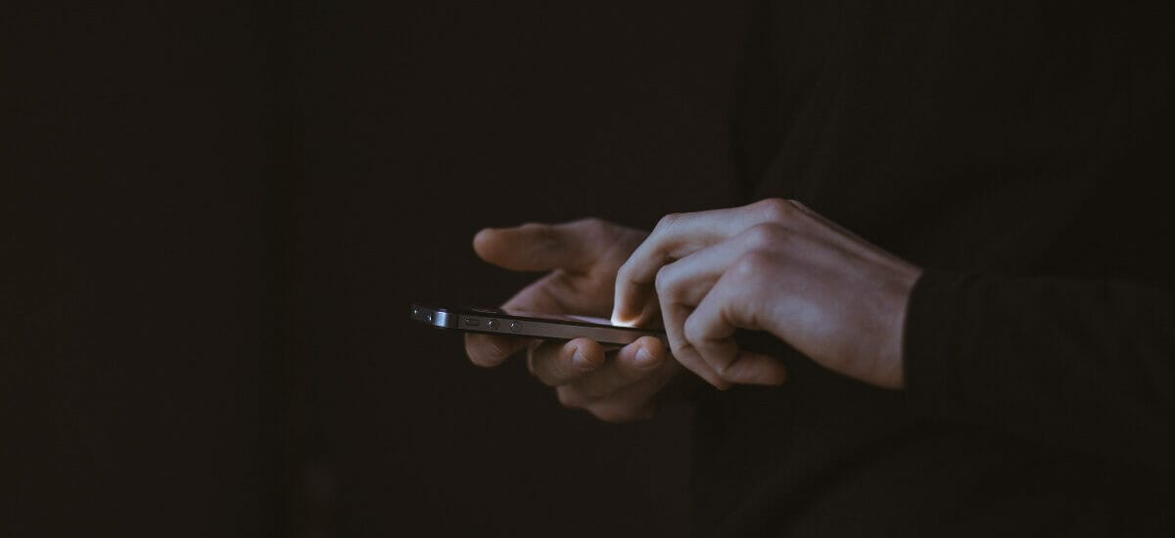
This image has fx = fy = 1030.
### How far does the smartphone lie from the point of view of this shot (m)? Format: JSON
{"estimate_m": 0.439}

